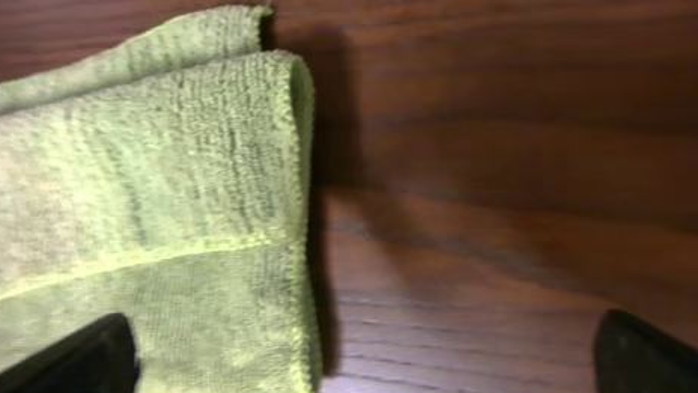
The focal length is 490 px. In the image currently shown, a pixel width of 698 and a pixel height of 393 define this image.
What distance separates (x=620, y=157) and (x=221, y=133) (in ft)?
0.379

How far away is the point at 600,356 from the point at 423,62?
0.092 m

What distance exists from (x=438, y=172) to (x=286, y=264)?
5.5cm

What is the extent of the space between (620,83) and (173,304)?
0.507 feet

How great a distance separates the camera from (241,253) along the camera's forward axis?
160 mm

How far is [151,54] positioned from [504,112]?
0.128 m

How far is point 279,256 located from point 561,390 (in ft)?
0.291

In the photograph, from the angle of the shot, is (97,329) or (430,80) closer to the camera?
(97,329)

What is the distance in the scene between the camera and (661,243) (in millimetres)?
124

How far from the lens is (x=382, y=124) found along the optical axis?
150mm

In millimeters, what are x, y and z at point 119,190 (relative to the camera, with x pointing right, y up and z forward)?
(-80, 2, 171)

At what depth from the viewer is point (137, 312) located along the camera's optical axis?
0.573ft

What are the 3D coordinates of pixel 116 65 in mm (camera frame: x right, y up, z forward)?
(-88, 50, 184)

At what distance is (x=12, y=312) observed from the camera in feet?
0.645

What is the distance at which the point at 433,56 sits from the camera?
0.145 m

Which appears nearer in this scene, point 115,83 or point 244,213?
point 244,213

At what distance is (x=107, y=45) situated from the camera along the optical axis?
0.189 metres

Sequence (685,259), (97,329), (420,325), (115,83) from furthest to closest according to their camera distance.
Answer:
(115,83) → (420,325) → (685,259) → (97,329)

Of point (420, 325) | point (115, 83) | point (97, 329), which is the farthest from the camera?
point (115, 83)

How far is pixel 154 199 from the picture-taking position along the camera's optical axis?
16.7 centimetres

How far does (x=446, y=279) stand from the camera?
5.61 inches

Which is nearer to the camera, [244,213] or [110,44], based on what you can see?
[244,213]

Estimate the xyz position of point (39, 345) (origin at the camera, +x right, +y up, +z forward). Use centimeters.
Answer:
(-11.9, -5.7, 19.1)
